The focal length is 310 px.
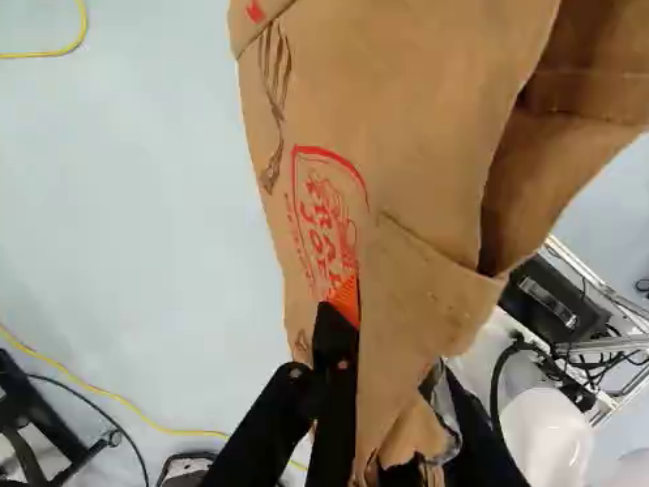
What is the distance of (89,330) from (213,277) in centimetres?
52.2

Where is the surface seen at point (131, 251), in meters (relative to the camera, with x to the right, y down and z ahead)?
(-0.671, 0.025, 1.179)

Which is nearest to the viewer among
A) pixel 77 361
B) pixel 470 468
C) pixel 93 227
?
pixel 470 468

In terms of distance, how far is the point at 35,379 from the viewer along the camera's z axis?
134.2 centimetres

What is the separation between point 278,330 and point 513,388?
3.030ft

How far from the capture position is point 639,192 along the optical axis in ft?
3.30

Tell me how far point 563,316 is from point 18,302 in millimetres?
1744

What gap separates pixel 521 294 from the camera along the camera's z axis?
0.63 metres

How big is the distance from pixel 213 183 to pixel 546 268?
1.01 m

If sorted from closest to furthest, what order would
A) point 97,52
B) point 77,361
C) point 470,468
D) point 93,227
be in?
1. point 470,468
2. point 97,52
3. point 93,227
4. point 77,361

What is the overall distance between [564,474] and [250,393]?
3.855 ft

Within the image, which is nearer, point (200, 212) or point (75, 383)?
point (200, 212)

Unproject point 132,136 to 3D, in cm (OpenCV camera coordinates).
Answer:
(-61.1, -34.6, 107.1)

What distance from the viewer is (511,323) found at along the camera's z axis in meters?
0.61

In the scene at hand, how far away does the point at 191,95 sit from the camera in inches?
40.50

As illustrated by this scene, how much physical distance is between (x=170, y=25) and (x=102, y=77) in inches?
10.51

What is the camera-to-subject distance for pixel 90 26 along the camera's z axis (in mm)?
987

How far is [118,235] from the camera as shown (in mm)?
1164

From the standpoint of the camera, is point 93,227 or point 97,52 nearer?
point 97,52

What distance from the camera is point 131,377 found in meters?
1.32

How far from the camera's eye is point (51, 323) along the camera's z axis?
1270 mm

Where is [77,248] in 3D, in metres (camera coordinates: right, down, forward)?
(-0.851, 0.016, 1.183)

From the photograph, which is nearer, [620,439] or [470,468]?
[470,468]
